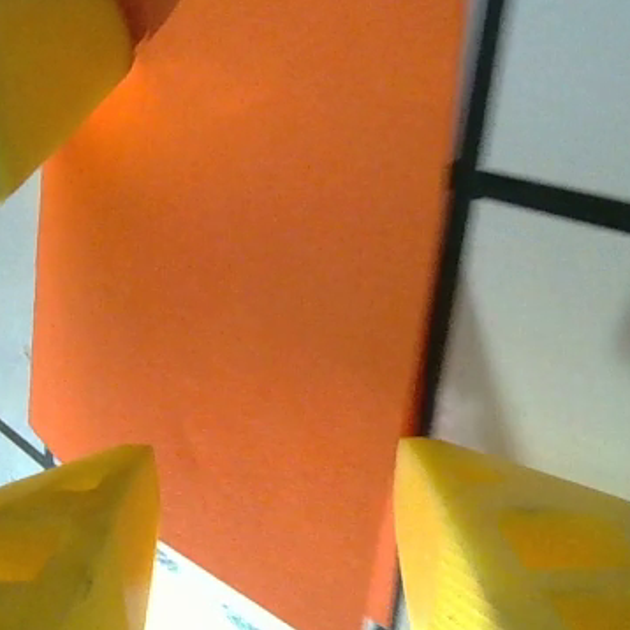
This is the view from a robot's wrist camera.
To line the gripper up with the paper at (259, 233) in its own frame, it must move 17 mm up.
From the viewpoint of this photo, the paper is 120 mm away.
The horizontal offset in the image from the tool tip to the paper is 2 mm to the left.
